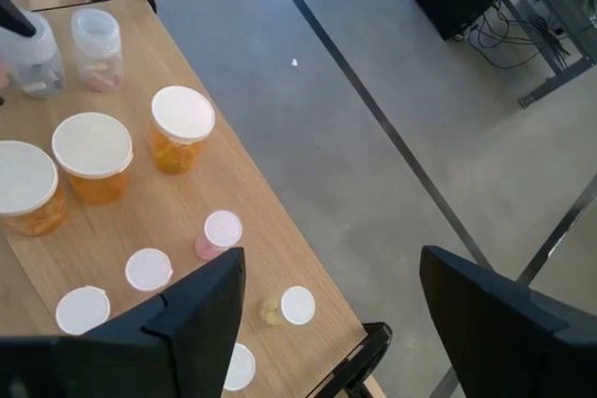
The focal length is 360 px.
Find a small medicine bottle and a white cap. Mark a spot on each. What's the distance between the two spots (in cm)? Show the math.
Small medicine bottle: at (94, 25), depth ≈ 27.0 cm
White cap: at (8, 177), depth ≈ 20.4 cm
Offset in the image plane ≈ 12.1 cm
Depth offset = 27.0 - 20.4 = 6.6 cm
Distance = sqrt(offset in the image plane^2 + depth offset^2) = sqrt(12.1^2 + 6.6^2) = 13.8 cm
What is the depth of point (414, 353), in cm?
150.9
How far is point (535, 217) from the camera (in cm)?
216.7
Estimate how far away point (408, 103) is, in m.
2.014
